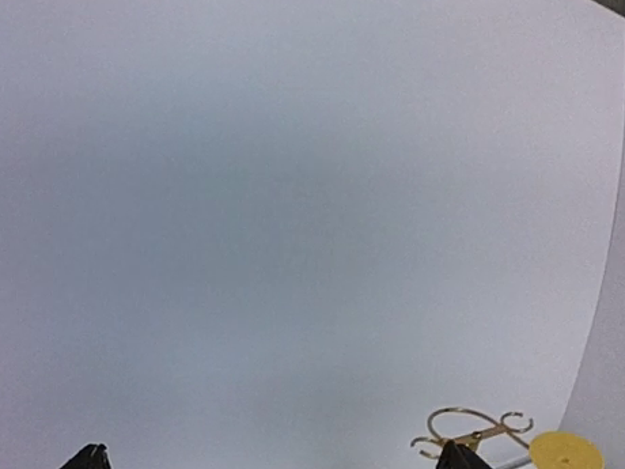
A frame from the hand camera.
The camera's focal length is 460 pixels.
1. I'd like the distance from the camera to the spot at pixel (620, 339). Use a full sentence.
The camera sees the spot at pixel (620, 339) at a depth of 77.0 cm.
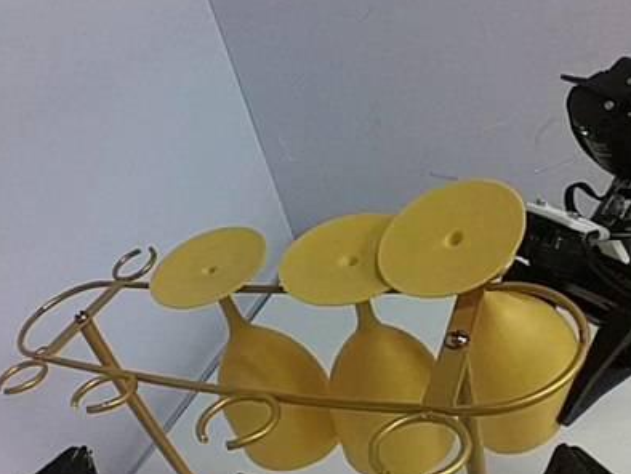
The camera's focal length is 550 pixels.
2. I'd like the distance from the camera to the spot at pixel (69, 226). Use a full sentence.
The camera sees the spot at pixel (69, 226) at a depth of 59.3 cm.
